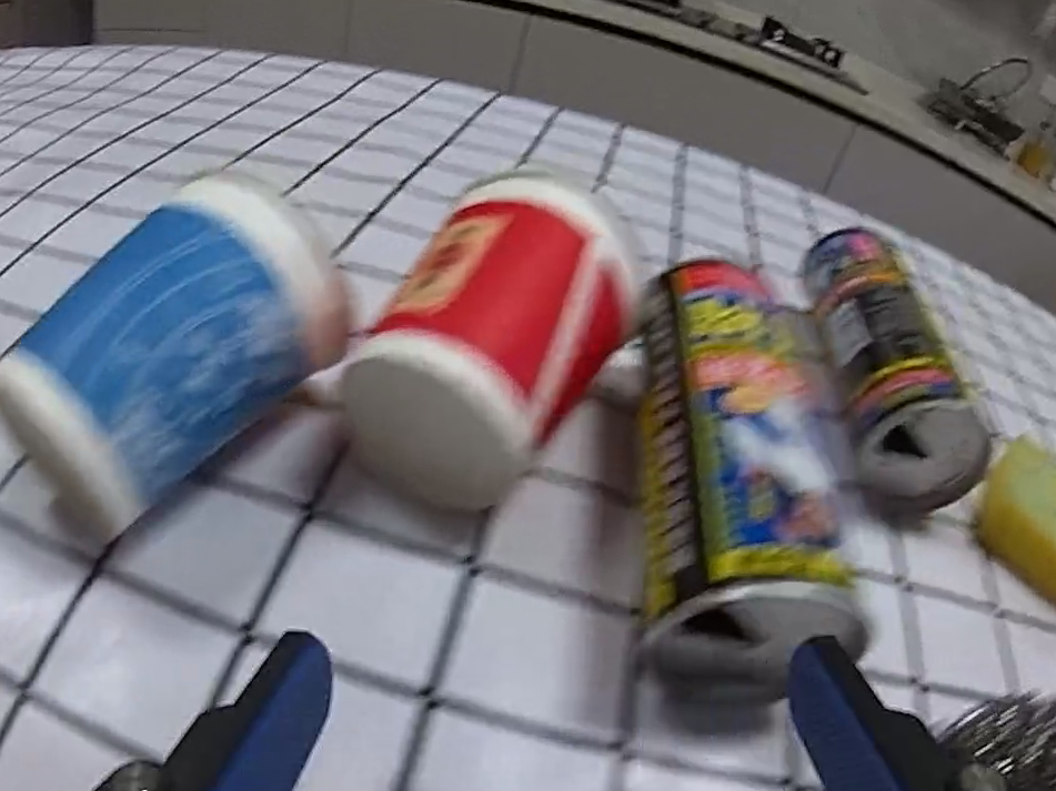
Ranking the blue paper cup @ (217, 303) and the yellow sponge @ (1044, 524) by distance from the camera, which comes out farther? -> the yellow sponge
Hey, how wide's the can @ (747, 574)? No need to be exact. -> 5 cm
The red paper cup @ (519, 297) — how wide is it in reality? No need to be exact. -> 5 cm
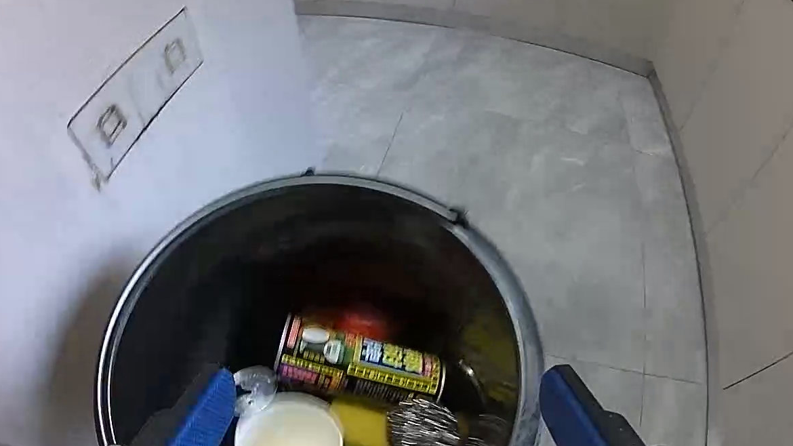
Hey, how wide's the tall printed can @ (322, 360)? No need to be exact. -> 4 cm
